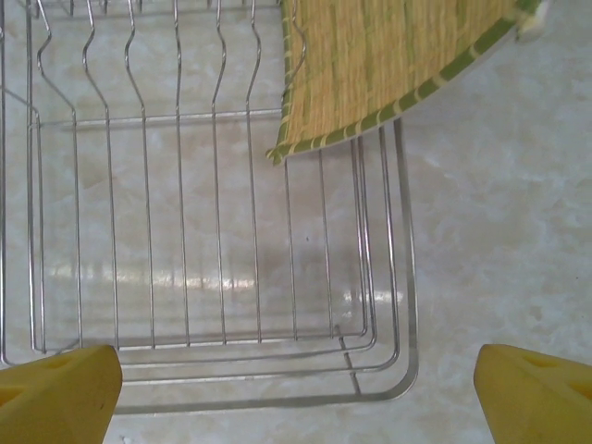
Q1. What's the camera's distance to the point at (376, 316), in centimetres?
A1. About 32.6 cm.

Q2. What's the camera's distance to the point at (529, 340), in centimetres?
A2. About 32.4 cm.

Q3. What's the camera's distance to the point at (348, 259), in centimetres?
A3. About 32.9 cm.

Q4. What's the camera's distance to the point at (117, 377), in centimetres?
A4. About 9.3 cm.

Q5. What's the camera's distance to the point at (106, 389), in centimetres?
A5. About 8.7 cm.

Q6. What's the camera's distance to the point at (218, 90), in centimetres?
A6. About 33.9 cm.

